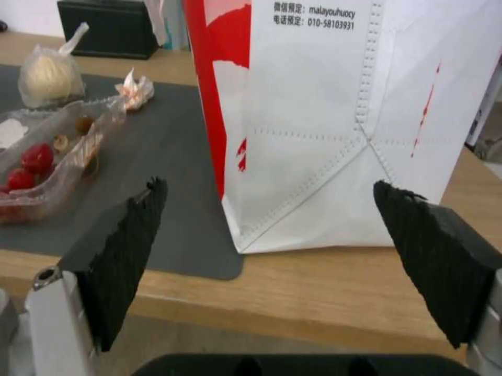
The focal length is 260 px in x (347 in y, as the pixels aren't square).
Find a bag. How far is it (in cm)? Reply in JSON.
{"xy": [334, 119], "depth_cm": 20.4}
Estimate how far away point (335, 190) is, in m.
0.225
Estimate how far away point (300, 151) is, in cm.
21.3
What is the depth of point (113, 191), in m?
0.314
